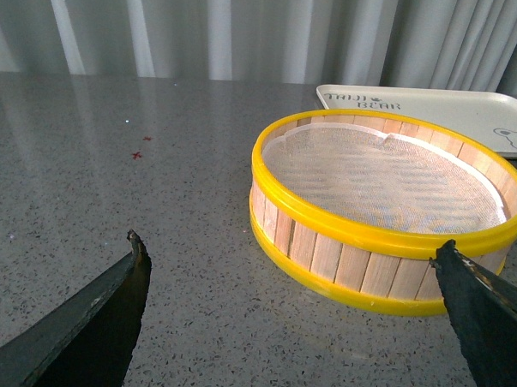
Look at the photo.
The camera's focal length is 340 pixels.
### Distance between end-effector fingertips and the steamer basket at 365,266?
13.0cm

